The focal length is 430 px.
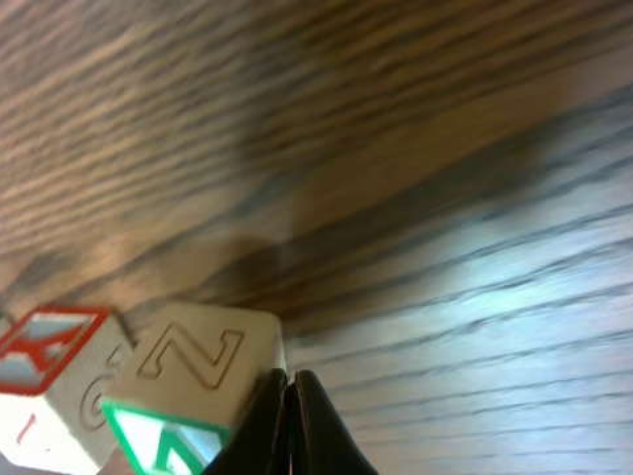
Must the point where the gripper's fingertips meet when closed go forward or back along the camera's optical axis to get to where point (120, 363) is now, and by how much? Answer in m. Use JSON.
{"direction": "forward", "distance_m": 0.020}

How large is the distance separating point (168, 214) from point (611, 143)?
0.268ft

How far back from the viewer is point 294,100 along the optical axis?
7.3 centimetres

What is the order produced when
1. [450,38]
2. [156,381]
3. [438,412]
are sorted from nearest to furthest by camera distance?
[450,38], [156,381], [438,412]

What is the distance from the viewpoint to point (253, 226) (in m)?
0.09

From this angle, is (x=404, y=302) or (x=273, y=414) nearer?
(x=273, y=414)

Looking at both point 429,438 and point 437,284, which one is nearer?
point 437,284

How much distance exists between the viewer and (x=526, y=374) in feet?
0.31

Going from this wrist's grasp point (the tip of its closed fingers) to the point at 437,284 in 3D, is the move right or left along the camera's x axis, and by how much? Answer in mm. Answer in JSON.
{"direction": "right", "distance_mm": 30}

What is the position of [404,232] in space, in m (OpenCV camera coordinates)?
(0.017, -0.001, 0.083)

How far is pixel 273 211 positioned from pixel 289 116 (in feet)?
0.07

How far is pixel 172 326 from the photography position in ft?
0.32

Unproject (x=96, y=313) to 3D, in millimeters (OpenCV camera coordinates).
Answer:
(-60, 21, 113)

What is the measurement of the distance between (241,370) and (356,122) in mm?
54

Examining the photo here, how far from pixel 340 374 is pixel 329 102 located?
6.8cm

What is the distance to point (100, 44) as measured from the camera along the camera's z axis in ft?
0.24

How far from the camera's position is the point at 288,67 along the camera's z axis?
70 millimetres

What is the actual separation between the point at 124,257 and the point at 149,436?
4.2cm

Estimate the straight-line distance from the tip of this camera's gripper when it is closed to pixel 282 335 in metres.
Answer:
0.01

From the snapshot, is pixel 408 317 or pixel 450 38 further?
pixel 408 317

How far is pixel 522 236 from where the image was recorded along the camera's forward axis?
0.256 feet

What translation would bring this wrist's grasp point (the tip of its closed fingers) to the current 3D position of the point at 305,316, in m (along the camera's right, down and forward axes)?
(0.004, -0.016, 0.005)

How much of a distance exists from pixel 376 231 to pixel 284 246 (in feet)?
0.07

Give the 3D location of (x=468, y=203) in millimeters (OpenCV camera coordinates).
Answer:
(27, -6, 77)

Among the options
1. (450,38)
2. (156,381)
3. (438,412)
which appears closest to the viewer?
(450,38)

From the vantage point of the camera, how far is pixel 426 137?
0.237 ft

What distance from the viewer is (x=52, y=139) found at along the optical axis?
8.8 centimetres
